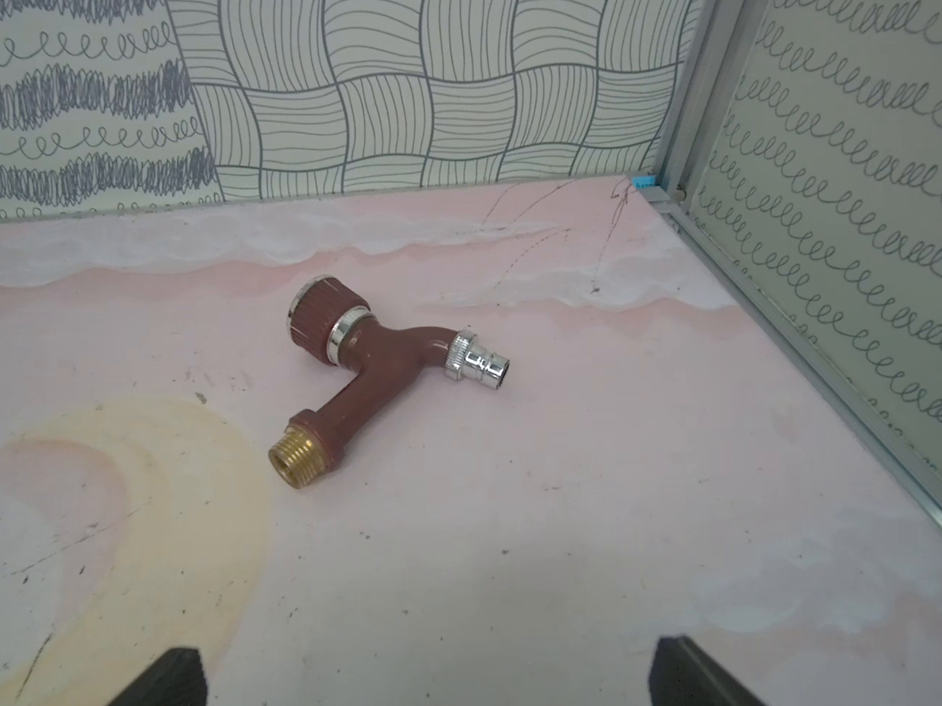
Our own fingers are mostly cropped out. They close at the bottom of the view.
teleop check: sideways distance from claw to the brown tap? Use a full sentence.
=> In the left-right direction, the brown tap is displaced from the claw by 0.025 m left.
What distance is the brown tap from the camera at? Use a full sentence.
=> The estimated depth of the brown tap from the camera is 0.227 m.
